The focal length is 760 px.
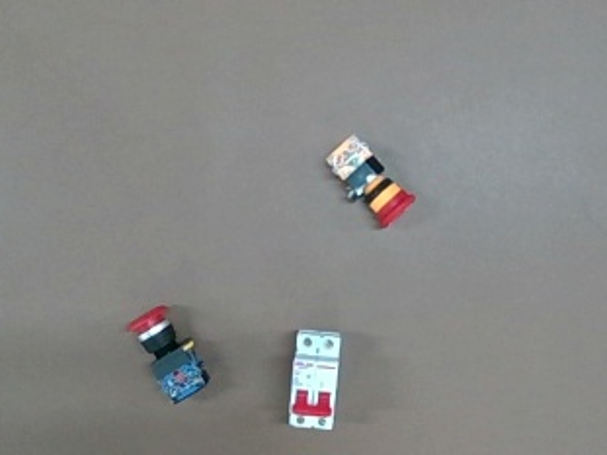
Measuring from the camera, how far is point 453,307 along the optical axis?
64.7cm

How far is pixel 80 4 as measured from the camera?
66.4 cm

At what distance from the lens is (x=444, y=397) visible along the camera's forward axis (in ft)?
2.13

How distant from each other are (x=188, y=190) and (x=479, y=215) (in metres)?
0.25

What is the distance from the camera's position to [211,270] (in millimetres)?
659

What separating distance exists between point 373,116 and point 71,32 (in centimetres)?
27.0

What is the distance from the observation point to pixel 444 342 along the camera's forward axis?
64.8 cm

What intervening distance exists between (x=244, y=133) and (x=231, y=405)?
0.771 feet

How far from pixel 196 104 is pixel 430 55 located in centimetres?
20.5

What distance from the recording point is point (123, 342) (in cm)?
66.4

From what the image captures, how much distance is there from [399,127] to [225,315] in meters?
0.22

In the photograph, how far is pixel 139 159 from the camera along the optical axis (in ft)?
2.17

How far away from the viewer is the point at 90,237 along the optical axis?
665 mm

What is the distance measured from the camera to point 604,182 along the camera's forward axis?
0.64m

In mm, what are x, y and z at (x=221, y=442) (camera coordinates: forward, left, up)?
(660, 71, -187)

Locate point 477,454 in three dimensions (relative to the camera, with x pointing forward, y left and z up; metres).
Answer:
(0.647, -0.152, -0.198)

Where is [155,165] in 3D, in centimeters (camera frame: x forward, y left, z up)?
(66.1, 12.6, 5.3)

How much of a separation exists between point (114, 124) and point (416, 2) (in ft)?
0.92
